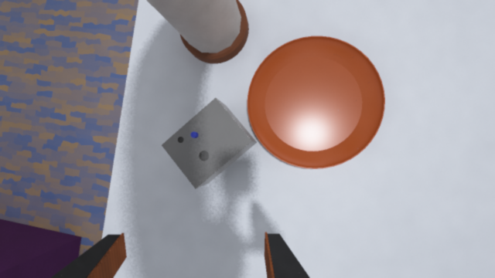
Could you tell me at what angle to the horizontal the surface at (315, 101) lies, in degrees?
0

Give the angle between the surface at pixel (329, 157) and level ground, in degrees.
26

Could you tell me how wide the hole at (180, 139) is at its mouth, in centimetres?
0.7

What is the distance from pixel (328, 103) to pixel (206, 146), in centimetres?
15.8

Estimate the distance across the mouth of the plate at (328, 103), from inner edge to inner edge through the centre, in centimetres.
15.9

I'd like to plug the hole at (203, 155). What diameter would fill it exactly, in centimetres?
1.2

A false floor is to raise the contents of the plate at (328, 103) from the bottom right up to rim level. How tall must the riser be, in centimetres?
1.3

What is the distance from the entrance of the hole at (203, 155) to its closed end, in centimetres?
0.6

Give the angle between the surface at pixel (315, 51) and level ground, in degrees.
22

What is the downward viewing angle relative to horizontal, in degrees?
82

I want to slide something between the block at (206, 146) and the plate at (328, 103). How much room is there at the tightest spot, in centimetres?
0.4

